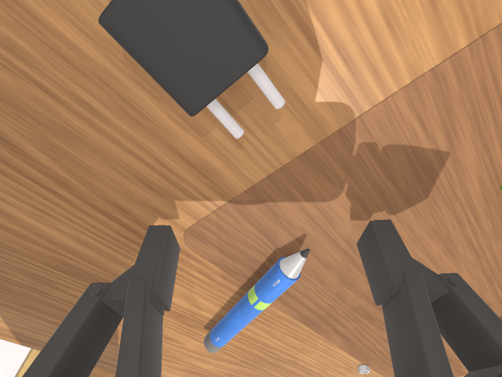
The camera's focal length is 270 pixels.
[INFO] fingertip plane to the charger (mm): 15
[INFO] the marker lateral position vs fingertips (mm): left: 6
[INFO] gripper nearer the point at 351,72 vs the nut: point at 351,72
